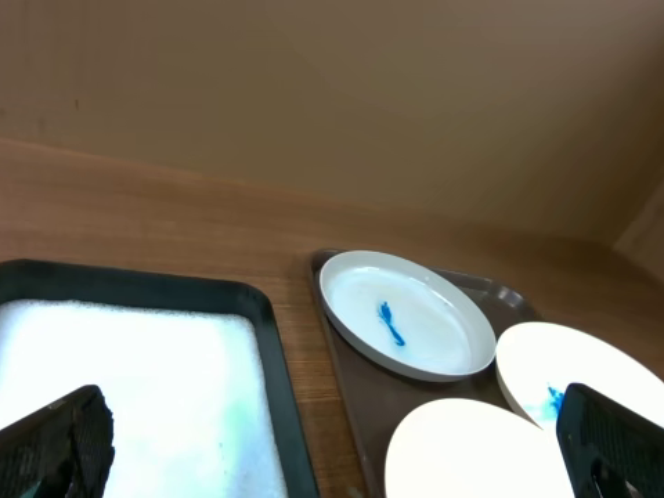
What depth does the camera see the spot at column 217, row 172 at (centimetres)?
61.0 cm
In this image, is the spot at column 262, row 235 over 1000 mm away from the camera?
no
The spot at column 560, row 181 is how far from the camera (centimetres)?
82.6 cm
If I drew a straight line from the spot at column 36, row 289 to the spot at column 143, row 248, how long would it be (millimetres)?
115 mm
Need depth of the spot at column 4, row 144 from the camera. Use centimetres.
49.2 cm
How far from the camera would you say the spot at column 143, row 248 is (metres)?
0.418 m
